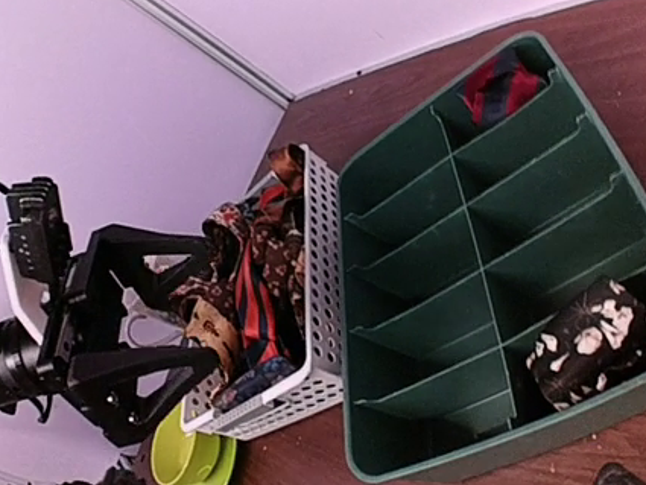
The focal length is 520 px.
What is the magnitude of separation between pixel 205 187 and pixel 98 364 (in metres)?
0.685

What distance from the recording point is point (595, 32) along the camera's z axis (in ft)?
1.415

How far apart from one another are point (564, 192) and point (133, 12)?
79.7 centimetres

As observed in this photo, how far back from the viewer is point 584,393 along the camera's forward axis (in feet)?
0.749

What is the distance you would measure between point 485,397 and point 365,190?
0.780ft

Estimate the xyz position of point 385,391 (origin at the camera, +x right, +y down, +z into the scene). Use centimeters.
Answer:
(4.6, 11.2, 37.3)

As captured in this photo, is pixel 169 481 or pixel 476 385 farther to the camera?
pixel 169 481

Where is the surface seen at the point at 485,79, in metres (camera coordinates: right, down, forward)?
(0.129, -0.130, 0.383)

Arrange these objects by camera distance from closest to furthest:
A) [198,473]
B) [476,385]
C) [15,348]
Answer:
[15,348], [476,385], [198,473]

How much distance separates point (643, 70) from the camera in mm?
368

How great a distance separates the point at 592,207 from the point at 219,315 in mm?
367

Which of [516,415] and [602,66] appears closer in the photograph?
[516,415]

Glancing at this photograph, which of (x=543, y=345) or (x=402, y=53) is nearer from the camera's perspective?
(x=543, y=345)

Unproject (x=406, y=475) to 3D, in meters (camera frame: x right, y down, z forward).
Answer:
(0.048, 0.139, 0.285)

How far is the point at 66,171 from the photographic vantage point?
0.762m

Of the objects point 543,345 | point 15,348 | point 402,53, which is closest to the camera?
point 543,345

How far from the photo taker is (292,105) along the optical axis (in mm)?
924

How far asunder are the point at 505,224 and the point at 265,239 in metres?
0.221

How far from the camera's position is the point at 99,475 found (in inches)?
30.85

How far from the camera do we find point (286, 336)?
1.620 ft

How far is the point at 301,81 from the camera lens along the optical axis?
0.914 metres

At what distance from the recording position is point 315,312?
44.4 cm

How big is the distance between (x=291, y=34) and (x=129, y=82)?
293mm
